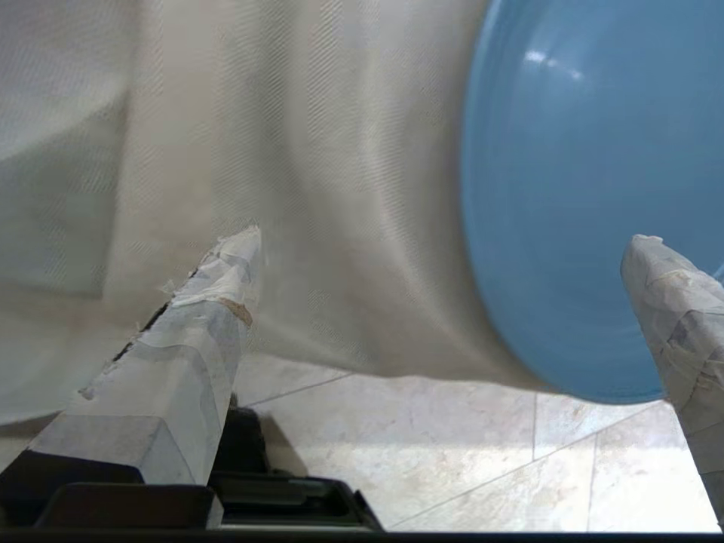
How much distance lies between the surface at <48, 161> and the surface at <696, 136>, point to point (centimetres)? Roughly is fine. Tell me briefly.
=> About 21 cm.
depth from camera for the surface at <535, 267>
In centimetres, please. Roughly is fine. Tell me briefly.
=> Roughly 16 cm from the viewpoint.
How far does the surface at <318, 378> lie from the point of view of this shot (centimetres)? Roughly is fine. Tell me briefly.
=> Depth: 73 cm.
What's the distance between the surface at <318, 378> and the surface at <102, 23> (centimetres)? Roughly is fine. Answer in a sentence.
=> That's roughly 66 cm.
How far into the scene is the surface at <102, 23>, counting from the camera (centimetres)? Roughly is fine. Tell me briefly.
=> Around 10 cm.
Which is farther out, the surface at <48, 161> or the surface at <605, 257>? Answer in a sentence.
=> The surface at <605, 257> is the more distant one.
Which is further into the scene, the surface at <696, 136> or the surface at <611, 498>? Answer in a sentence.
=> The surface at <611, 498> is the more distant one.
